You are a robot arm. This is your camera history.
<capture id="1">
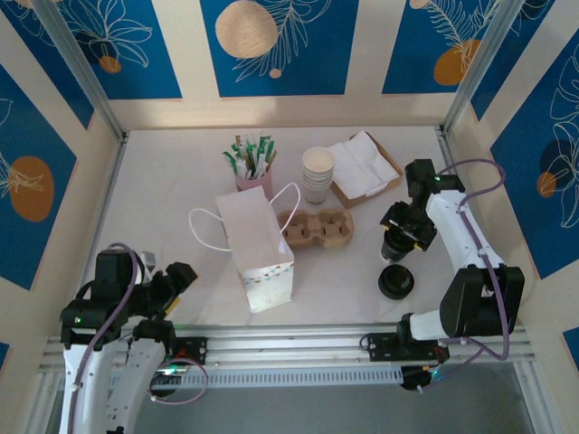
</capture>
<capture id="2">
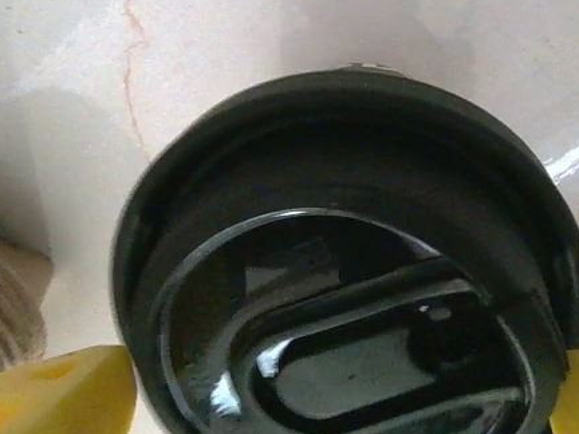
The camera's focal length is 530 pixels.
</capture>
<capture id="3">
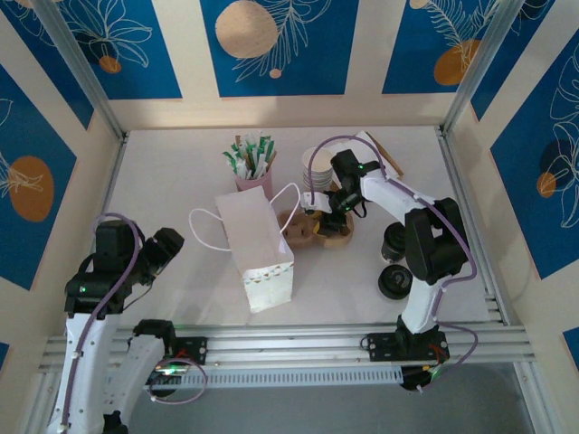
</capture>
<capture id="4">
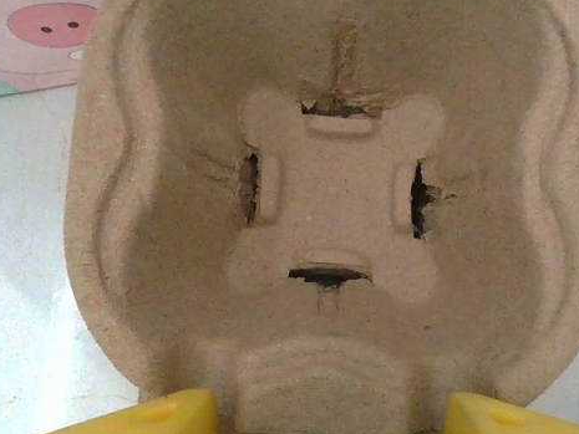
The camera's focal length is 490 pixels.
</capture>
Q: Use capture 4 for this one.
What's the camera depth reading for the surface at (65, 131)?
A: I'd say 190 mm.
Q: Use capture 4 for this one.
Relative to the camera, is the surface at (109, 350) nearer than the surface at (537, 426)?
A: No.
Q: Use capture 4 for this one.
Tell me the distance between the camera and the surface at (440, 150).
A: 126 mm.
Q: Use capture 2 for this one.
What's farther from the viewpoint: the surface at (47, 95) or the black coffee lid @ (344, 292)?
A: It's the surface at (47, 95).
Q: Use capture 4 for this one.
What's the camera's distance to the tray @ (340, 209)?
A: Looks like 130 mm.
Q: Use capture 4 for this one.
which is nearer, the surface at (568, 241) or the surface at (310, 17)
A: The surface at (568, 241) is closest.
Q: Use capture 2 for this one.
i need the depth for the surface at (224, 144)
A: Close to 88 mm.
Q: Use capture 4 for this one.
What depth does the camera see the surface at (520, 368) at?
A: Roughly 85 mm.
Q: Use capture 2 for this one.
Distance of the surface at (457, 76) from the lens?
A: Roughly 181 mm from the viewpoint.
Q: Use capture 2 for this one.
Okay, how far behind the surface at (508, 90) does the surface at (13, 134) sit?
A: About 38 mm.
